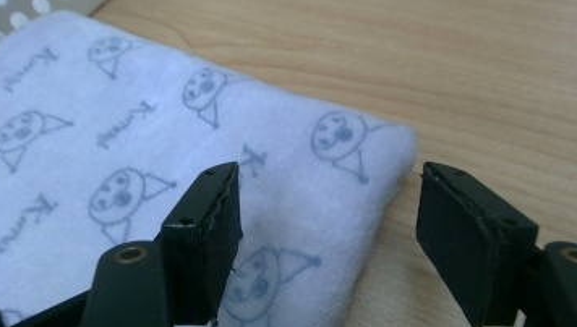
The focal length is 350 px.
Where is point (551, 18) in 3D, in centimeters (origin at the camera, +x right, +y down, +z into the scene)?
(12.5, -6.9, 16.2)

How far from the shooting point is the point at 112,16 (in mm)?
219

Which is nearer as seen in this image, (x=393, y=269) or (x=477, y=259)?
(x=477, y=259)

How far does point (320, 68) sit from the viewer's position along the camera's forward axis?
0.169 meters

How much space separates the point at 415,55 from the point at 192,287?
0.145 meters

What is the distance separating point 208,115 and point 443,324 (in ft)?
0.345

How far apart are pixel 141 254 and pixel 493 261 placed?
65 mm

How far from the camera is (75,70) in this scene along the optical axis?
6.10 inches

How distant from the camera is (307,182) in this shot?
105 millimetres

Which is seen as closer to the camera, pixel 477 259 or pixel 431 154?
pixel 477 259

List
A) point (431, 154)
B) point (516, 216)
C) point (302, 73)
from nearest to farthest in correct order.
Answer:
point (516, 216)
point (431, 154)
point (302, 73)

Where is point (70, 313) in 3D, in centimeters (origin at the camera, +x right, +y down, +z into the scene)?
(-3.8, 2.6, 6.2)

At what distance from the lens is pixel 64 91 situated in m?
0.150

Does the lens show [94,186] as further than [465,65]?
No

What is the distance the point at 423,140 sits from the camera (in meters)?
0.140

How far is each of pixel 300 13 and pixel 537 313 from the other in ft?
0.575

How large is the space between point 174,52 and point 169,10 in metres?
0.076

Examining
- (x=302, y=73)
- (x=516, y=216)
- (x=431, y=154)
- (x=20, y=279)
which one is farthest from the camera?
(x=302, y=73)

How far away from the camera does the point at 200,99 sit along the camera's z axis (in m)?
0.135

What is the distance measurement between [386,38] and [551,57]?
0.239 feet

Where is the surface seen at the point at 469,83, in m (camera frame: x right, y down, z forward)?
(0.079, -0.035, 0.151)

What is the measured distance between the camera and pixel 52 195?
122mm

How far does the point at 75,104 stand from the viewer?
0.146m
